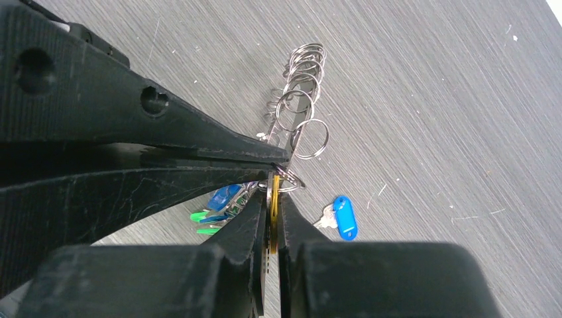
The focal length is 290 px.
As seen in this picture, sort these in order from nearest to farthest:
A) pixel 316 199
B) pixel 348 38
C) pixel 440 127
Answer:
pixel 316 199 < pixel 348 38 < pixel 440 127

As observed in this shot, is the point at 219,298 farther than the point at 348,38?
No

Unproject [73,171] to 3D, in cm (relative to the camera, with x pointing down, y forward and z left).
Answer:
(0.2, 6.3, 4.5)

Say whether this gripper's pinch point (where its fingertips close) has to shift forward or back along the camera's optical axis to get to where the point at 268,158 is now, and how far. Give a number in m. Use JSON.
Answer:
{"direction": "back", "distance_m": 0.019}

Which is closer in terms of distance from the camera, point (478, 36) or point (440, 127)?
point (440, 127)

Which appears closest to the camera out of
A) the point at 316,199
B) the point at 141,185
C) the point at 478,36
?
the point at 141,185

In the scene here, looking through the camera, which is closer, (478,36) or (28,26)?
(28,26)

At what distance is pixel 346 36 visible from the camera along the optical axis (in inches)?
13.11

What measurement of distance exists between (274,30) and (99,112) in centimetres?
27.7

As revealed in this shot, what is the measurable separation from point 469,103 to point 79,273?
458mm

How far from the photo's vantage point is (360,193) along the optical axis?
320mm

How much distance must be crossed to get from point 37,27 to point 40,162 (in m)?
0.028

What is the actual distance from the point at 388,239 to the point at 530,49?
0.380 metres

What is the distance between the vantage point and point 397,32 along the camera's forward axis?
357 millimetres

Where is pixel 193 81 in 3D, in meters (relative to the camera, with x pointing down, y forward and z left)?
(-0.078, 0.276, 0.081)

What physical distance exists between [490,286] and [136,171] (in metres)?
0.453

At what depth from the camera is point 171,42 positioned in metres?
0.273

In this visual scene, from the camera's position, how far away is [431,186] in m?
0.351

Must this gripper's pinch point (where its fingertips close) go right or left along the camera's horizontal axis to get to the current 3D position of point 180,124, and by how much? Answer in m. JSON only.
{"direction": "left", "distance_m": 0.027}

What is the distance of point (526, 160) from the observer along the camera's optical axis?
15.93 inches

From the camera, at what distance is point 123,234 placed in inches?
9.73

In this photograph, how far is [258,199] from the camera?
125 millimetres

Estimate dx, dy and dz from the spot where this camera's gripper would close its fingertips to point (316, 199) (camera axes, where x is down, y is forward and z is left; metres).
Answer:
(0.021, 0.154, -0.044)

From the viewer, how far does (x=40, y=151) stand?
0.062 metres

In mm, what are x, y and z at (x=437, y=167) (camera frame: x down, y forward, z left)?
(7, 356, -199)

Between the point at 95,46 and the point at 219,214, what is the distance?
7.37 inches

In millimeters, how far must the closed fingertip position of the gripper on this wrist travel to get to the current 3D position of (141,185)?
77
